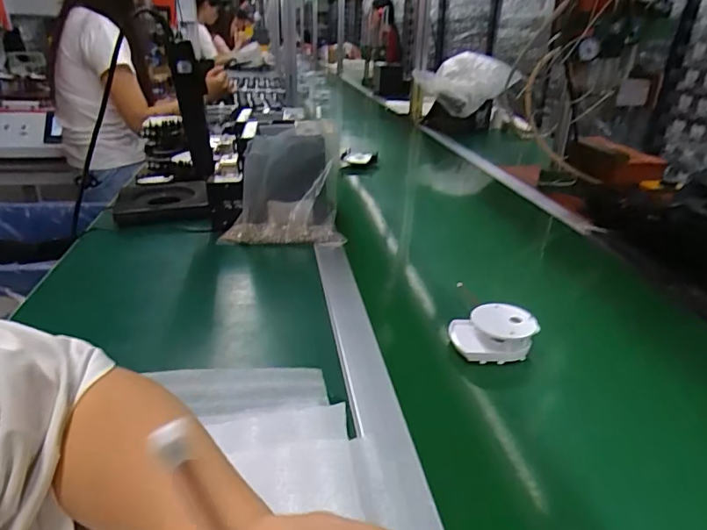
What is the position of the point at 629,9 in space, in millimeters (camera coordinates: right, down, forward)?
(499, -463, 888)

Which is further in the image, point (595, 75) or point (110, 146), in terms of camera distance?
point (110, 146)

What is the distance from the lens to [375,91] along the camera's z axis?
261.5 cm

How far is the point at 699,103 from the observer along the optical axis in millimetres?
2303

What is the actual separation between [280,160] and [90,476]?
49.4cm

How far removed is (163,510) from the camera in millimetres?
242

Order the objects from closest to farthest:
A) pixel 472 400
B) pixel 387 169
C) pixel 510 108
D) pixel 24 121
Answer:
pixel 472 400
pixel 387 169
pixel 510 108
pixel 24 121

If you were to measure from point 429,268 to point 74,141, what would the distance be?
1.141 metres

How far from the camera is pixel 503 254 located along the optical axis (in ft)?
3.783

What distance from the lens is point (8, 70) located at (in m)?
2.054

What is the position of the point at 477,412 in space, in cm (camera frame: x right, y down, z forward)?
(29.3, 35.0, 116.7)

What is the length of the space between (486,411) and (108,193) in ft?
4.117

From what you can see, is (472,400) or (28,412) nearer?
(28,412)

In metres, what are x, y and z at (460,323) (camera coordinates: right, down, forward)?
(0.116, 0.063, 0.531)

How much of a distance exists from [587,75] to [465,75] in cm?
69.4

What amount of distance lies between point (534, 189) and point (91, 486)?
37.34 inches

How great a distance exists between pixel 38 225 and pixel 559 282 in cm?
133.9

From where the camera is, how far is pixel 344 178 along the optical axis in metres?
1.217

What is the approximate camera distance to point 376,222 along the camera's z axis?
4.236 ft

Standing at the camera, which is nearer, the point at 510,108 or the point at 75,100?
the point at 75,100

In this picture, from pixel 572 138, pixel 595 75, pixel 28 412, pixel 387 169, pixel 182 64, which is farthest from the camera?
pixel 387 169

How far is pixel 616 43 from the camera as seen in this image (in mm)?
860

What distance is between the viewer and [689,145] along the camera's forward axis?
2.326 meters
